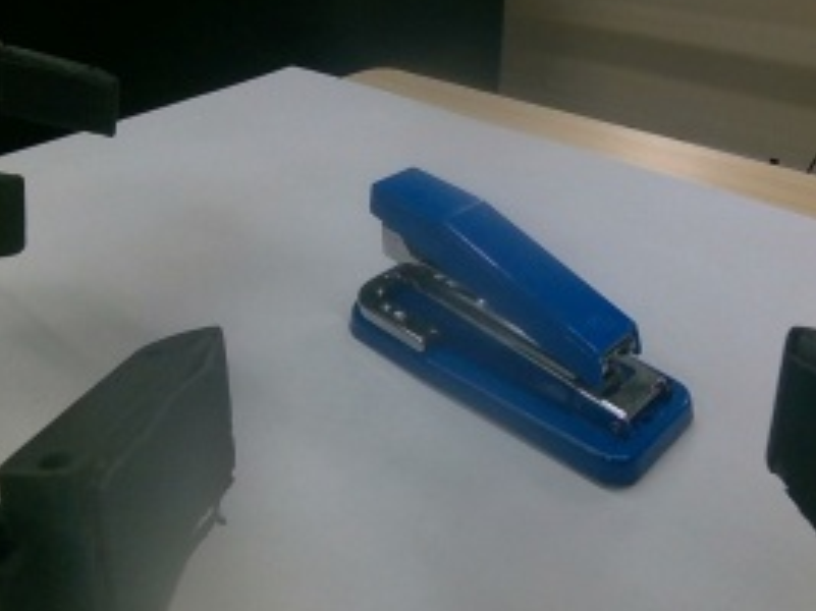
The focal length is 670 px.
How long does the blue stapler measure from end to end?
Options: 13.0 centimeters | 7.0 centimeters
13.0 centimeters
Across, is the blue stapler bigger than 3.8 centimeters?
Options: Yes | No
Yes
